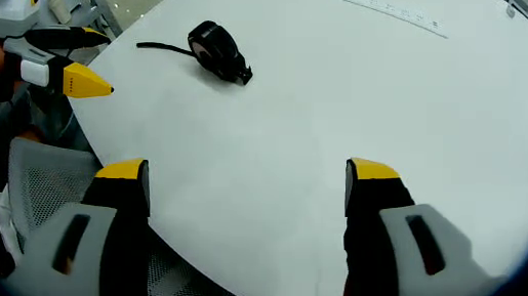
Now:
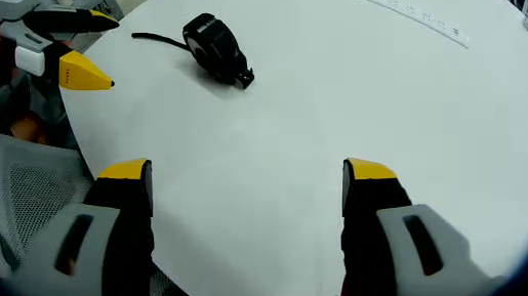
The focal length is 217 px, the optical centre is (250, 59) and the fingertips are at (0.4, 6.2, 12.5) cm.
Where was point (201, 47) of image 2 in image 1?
[205, 50]
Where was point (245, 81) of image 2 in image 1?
[245, 78]
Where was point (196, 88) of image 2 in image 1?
[201, 88]
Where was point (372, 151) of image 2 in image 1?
[370, 147]
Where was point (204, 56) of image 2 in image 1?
[208, 58]
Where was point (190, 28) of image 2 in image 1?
[195, 33]
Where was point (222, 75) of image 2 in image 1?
[224, 73]
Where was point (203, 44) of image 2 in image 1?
[207, 47]
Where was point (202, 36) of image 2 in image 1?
[206, 40]
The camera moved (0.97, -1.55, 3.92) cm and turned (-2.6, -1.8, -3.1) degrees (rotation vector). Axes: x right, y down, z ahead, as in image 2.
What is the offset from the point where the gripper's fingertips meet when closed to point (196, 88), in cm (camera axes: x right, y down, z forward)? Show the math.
In image 1: (201, 88)
Lens distortion: small
With the camera's turn undone = (201, 88) rotated by (2.6, 1.8, 3.1) degrees = (207, 75)
Disparity in y = 75 - 88 = -13 px
Pixels from centre = 75 - 59 = 16 px
Depth = (focal length × move down - pixels from centre × move ahead) / disparity = (217 × (-1.55) - 16 × 3.92) / (-13) = (-336.35 - 62.72) / (-13) = -399.07 / (-13) = 30.7 cm
Right of the camera ≈ -7.9 cm
Down from the camera ≈ 4.2 cm
Offset = (right, down, depth) - fingertips = (-7.9, 4.2, 30.7) - (0.4, 6.2, 12.5) = (-8.3, -2.0, 18.2) cm
Is that point where the fingertips would close? no
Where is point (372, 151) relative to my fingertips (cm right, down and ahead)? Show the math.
In image 1: (370, 147)
Lens distortion: too large to triangulate
Estimated depth ≈ 21.7 cm
Right of the camera ≈ 14.9 cm
Down from the camera ≈ 11.1 cm
Offset = (right, down, depth) - fingertips = (14.9, 11.1, 21.7) - (0.4, 6.2, 12.5) = (14.5, 4.9, 9.2) cm
Is that point where the fingertips would close? no
